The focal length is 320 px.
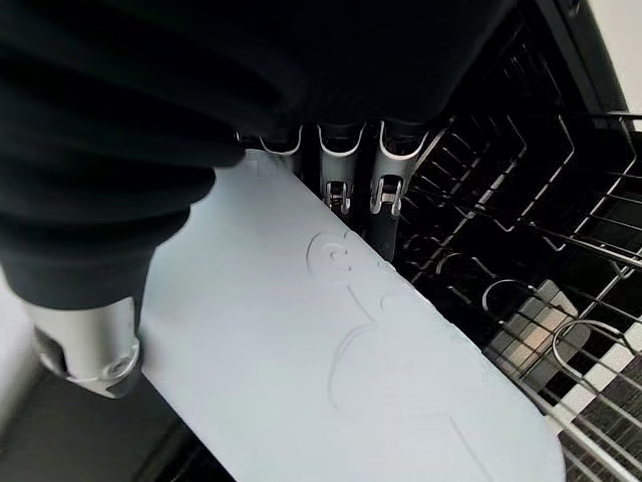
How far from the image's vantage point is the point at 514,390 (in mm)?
99

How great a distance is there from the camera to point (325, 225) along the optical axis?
101 millimetres

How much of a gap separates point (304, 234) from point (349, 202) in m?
0.045

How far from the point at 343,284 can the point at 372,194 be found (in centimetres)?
5.3

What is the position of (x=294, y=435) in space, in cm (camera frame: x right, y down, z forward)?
(-0.3, 4.8, 8.6)

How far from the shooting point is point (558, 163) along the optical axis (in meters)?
0.286

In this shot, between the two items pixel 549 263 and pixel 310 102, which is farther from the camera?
pixel 549 263

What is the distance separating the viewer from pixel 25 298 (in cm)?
6.1

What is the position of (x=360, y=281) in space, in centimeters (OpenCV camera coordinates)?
(1.7, 0.8, 9.7)

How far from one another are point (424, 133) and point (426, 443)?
0.295ft

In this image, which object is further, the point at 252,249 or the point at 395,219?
the point at 395,219

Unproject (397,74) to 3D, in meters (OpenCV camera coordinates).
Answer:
(0.018, -0.036, 0.062)

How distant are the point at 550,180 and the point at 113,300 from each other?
1.174 feet

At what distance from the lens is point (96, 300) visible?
6.4 cm

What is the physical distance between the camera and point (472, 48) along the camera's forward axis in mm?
61

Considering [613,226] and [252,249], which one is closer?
[252,249]

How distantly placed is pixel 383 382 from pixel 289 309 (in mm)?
33

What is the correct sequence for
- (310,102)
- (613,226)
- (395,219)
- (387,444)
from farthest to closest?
(613,226) → (395,219) → (387,444) → (310,102)

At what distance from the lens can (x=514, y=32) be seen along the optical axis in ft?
0.687

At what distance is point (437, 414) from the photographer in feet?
0.287

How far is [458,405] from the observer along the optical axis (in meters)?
0.090

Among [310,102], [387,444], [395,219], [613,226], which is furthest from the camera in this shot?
[613,226]

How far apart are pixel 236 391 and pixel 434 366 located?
0.058m
